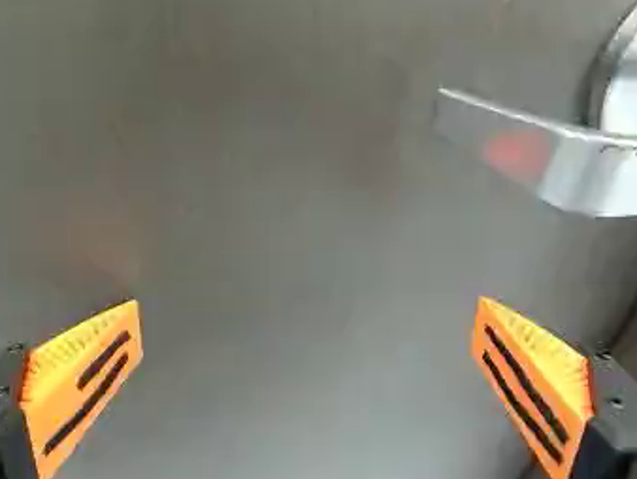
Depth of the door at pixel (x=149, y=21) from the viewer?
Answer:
0.118 meters
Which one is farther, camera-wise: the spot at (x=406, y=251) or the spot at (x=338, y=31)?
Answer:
The spot at (x=406, y=251)
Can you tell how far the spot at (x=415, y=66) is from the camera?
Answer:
0.152 meters
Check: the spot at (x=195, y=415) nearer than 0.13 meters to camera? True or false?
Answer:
False
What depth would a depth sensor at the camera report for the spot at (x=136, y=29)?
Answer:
0.118 meters
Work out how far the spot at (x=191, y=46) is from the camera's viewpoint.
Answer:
0.125 meters
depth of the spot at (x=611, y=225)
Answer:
0.239 meters
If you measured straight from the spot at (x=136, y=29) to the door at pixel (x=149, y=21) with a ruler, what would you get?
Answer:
0.004 meters
